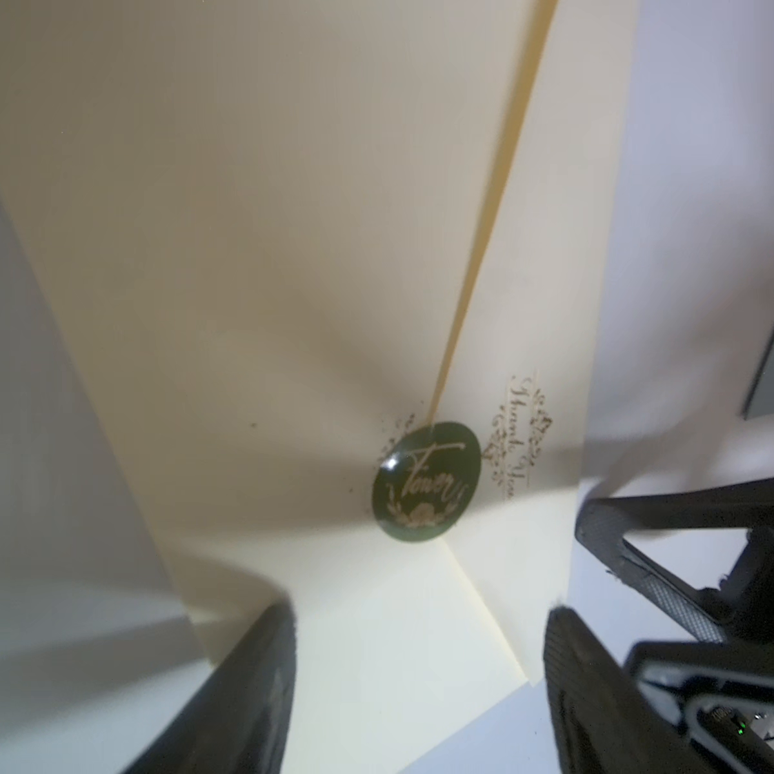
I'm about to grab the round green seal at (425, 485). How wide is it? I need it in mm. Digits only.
31
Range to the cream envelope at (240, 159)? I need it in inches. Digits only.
2.5
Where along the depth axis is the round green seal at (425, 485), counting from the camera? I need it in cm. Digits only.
10.6
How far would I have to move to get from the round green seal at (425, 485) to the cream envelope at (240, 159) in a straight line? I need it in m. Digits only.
0.074
